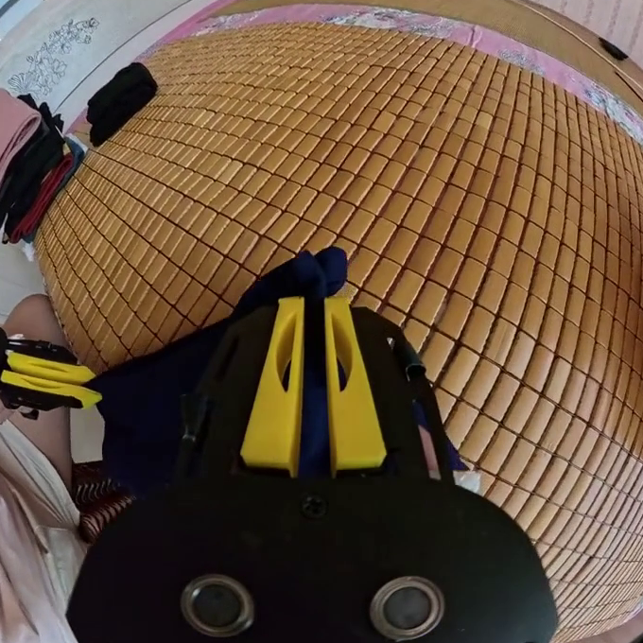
camera depth of pixel <204, 149> ... 0.305 m
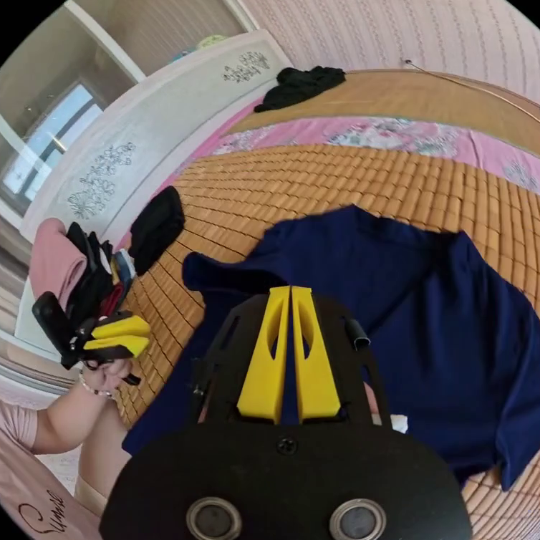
camera depth of pixel <162, 308> ... 0.398 m
